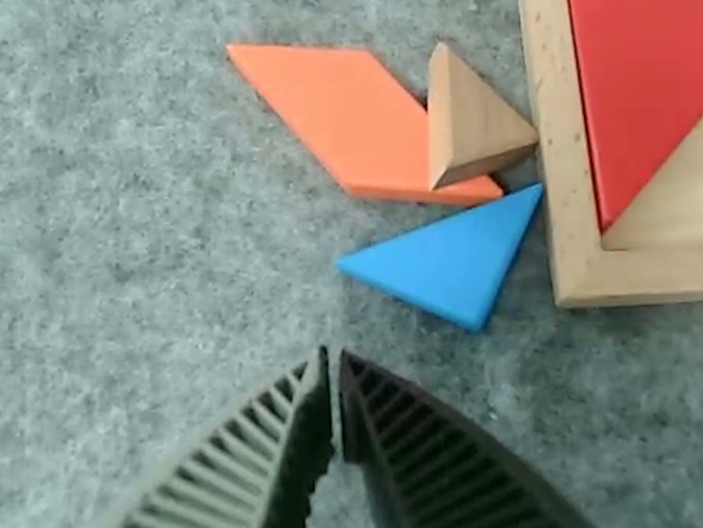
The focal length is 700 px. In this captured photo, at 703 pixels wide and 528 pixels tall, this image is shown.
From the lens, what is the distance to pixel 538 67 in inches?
6.05

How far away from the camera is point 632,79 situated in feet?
0.480

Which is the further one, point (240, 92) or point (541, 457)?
point (240, 92)

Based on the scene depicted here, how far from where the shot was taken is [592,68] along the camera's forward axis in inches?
5.85

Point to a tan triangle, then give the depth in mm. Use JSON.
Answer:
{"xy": [466, 124], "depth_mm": 147}

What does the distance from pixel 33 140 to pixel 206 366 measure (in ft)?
0.243

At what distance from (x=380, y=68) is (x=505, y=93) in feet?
0.100

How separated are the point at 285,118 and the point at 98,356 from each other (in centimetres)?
6.9

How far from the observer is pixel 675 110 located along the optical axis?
14.3cm

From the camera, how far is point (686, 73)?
14.5cm

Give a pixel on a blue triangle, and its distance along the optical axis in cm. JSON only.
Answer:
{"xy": [443, 259], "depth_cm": 14.7}

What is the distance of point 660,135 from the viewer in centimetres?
14.2

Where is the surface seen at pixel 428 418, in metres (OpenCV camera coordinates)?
(0.012, 0.023, 0.105)

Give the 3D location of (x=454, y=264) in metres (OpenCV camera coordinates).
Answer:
(0.022, 0.000, 0.146)

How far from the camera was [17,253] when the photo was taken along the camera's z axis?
6.83 inches

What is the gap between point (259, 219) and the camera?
0.166 m

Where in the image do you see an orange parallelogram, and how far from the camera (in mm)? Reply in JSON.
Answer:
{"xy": [350, 121], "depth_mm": 159}

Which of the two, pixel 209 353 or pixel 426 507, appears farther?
pixel 209 353

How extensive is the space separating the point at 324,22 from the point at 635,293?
0.100 meters

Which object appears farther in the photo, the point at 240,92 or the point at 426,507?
the point at 240,92
